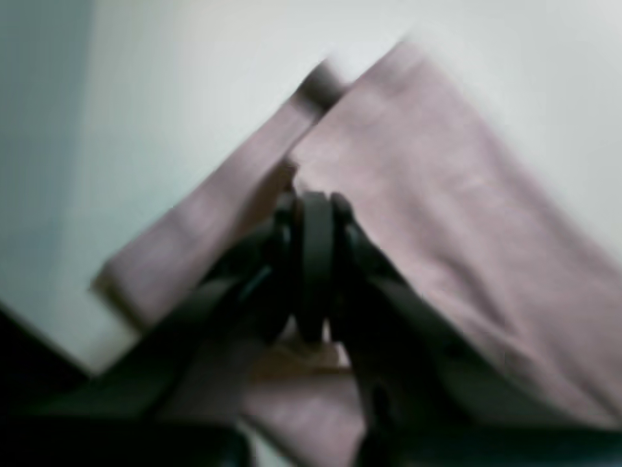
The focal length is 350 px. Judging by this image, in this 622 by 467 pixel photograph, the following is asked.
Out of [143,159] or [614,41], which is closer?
[143,159]

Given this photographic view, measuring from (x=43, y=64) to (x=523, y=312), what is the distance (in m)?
0.257

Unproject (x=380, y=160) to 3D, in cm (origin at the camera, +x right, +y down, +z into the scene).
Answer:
(3.5, -3.7, 18.0)

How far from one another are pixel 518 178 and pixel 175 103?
0.184 meters

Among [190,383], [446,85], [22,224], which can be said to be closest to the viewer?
[190,383]

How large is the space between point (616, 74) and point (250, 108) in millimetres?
248

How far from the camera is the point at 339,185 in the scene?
172mm

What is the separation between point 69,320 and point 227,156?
0.306 ft

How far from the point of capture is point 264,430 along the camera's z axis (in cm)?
14.9

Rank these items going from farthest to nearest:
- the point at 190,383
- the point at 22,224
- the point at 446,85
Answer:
the point at 446,85 → the point at 22,224 → the point at 190,383

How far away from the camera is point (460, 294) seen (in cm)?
17.8

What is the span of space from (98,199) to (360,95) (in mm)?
134

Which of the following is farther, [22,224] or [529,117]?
[529,117]

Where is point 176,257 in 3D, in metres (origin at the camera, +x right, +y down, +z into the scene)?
(-0.057, 0.010, 0.148)

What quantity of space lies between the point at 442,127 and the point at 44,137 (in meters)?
0.190

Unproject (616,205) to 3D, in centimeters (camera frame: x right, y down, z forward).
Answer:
(18.4, -1.7, 21.4)

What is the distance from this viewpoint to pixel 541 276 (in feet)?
0.626

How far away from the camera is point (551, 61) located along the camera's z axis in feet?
0.734

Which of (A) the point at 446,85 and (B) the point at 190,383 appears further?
(A) the point at 446,85

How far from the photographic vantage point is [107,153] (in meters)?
0.149

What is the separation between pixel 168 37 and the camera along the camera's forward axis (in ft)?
0.544

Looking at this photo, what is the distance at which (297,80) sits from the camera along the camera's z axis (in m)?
0.177

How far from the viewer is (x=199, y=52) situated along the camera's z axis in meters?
0.168
